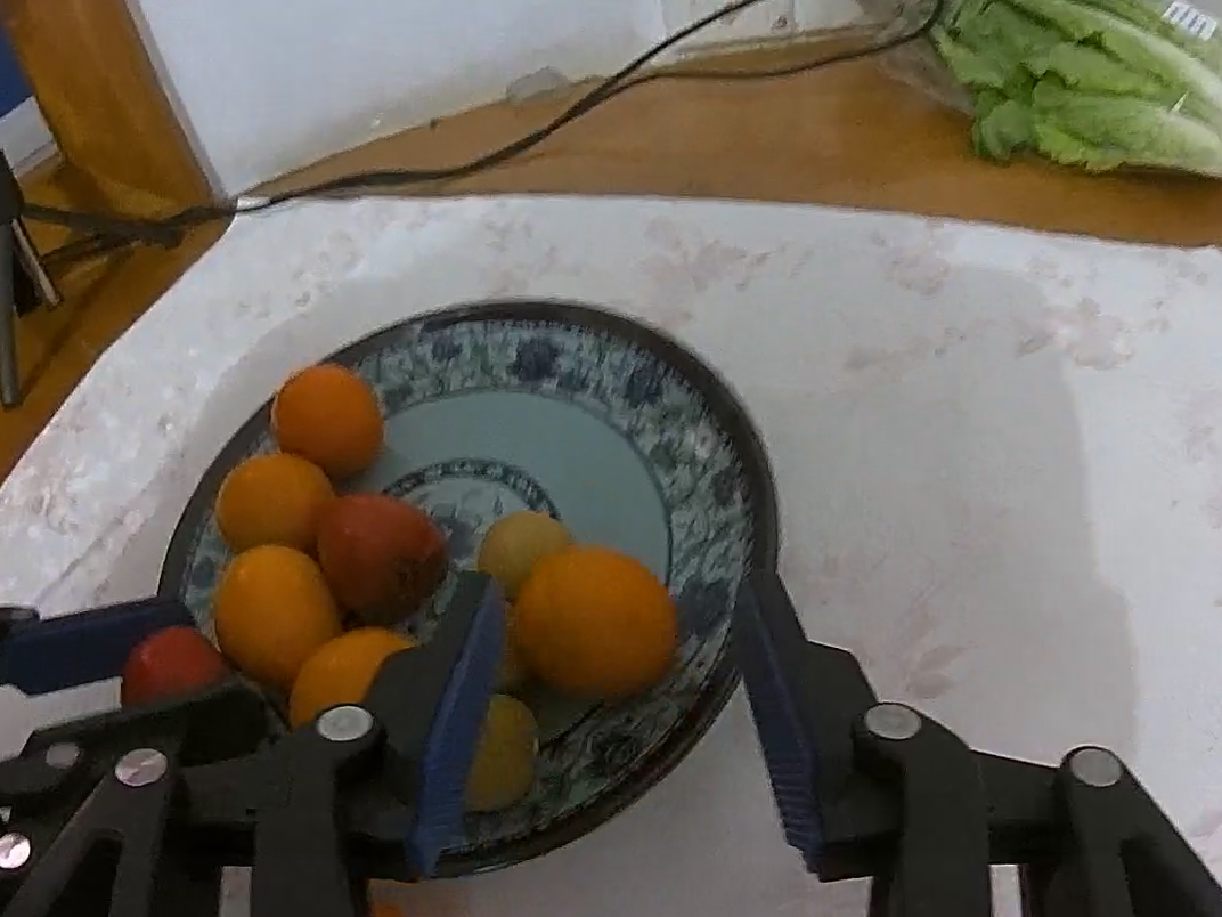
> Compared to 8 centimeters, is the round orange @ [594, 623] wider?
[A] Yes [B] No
B
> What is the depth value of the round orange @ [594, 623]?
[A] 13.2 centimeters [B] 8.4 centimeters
A
